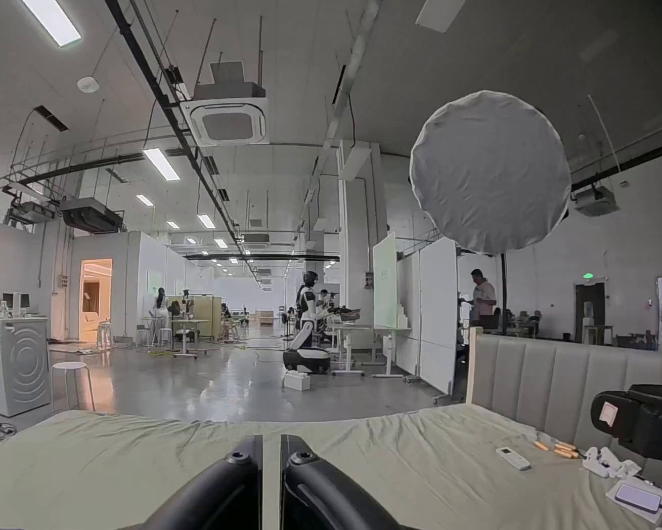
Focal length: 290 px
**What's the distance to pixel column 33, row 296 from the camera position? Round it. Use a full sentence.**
The z-distance from the camera to pixel column 33, row 296 is 15ft.

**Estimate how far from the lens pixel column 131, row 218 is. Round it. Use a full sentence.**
Relative to the camera, pixel column 131, row 218 sits at a depth of 22ft.

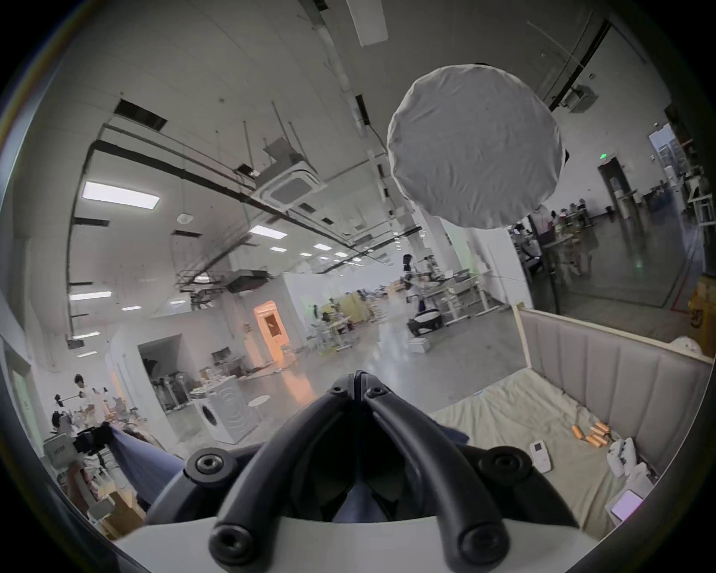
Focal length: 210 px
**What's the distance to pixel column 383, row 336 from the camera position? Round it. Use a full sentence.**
The z-distance from the camera to pixel column 383, row 336 is 17ft.

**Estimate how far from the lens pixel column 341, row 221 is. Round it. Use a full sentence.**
Relative to the camera, pixel column 341, row 221 sits at a depth of 27ft.

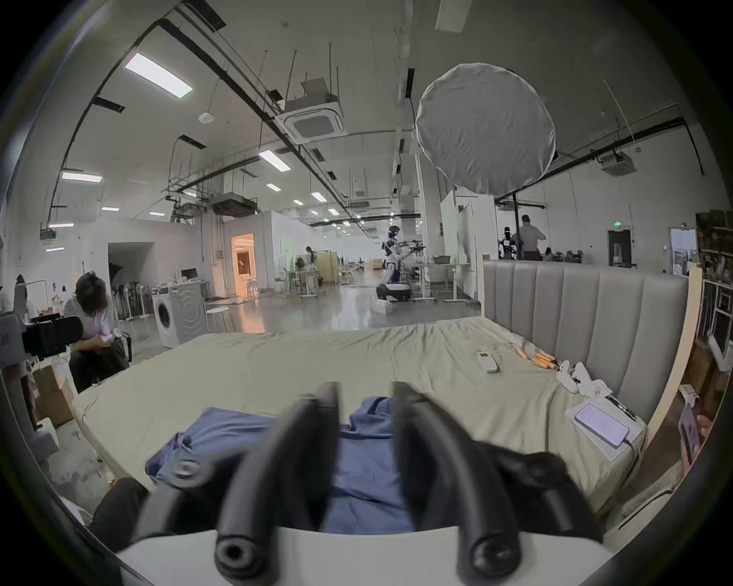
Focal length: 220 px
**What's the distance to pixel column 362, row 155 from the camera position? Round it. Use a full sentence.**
The z-distance from the camera to pixel column 362, row 155 is 23ft.

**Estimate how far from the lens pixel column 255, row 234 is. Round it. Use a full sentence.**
Relative to the camera, pixel column 255, row 234 sits at a depth of 23ft.

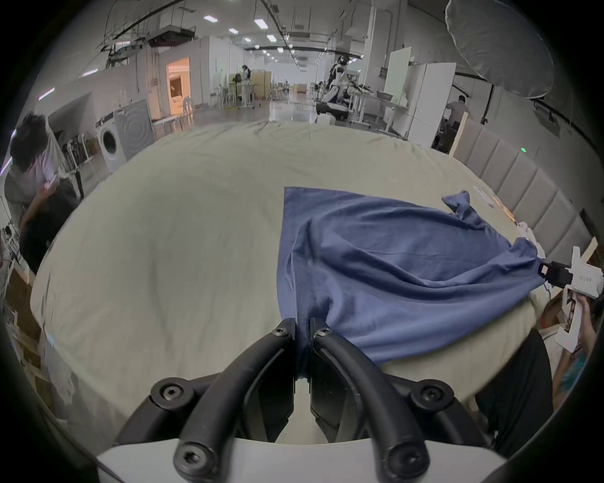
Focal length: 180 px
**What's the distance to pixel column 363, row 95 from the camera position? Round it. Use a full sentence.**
The z-distance from the camera to pixel column 363, row 95 is 10ft.

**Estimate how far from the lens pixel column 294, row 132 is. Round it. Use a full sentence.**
Relative to the camera, pixel column 294, row 132 sits at a depth of 2ft.

